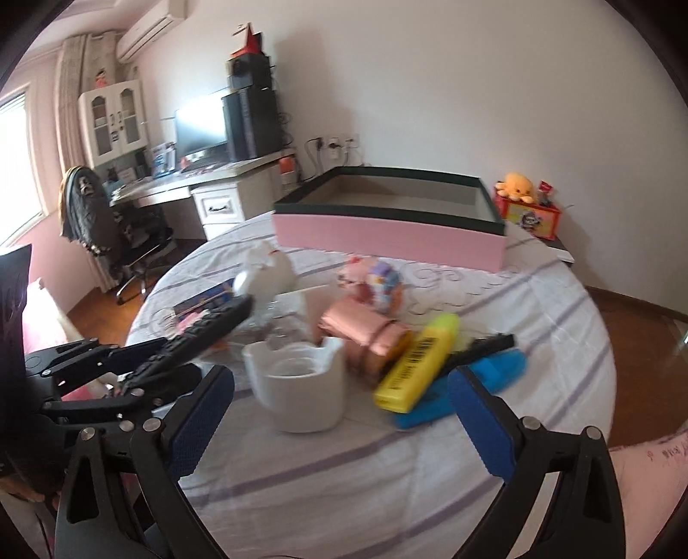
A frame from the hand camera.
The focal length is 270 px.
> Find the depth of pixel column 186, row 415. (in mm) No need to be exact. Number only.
69
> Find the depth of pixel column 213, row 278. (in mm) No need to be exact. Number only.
294
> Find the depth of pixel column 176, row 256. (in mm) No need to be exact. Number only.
1940
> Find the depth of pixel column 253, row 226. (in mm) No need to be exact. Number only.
405
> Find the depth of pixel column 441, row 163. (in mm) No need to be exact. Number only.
1156
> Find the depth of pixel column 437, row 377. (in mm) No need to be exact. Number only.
157
